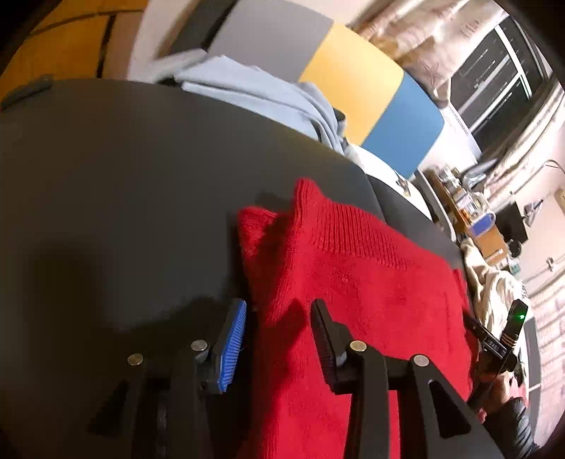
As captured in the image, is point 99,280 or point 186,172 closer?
point 99,280

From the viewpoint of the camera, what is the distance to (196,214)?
0.570ft

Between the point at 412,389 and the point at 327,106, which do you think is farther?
the point at 327,106

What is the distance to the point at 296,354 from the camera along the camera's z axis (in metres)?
0.111

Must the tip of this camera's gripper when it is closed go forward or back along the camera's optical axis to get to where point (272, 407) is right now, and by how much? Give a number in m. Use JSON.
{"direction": "back", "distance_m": 0.039}

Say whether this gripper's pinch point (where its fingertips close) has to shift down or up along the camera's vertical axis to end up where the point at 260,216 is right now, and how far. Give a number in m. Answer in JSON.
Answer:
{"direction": "up", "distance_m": 0.058}

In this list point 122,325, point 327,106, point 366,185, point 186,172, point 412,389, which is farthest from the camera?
point 327,106

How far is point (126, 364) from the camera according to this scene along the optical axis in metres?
0.092

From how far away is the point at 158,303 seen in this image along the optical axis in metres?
0.124

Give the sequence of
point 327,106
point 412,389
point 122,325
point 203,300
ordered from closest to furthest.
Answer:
point 412,389 → point 122,325 → point 203,300 → point 327,106

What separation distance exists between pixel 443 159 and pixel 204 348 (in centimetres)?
176.1

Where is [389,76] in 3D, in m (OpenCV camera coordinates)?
(0.482, -0.729, 0.630)

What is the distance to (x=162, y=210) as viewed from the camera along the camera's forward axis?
160 millimetres

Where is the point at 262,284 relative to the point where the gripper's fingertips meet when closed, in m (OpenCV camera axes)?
(-0.010, -0.009, 0.008)

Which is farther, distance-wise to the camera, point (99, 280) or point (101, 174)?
point (101, 174)

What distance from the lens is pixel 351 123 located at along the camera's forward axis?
0.786 metres

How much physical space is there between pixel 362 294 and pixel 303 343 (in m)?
0.071

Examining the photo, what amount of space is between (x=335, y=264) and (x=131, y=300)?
150 mm

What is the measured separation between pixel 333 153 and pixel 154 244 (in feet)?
1.188

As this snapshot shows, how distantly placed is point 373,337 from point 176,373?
0.138 metres

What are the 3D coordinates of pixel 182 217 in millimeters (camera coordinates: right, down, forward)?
(-79, -23, 166)

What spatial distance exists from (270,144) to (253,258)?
0.681ft

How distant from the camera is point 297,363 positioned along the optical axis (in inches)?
4.27

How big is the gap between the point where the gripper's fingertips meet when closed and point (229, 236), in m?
0.075

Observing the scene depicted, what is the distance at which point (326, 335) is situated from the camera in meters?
0.086

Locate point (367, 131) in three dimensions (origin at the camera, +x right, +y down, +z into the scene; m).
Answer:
(0.395, -0.507, 0.811)

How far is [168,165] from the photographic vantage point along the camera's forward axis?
0.186 m
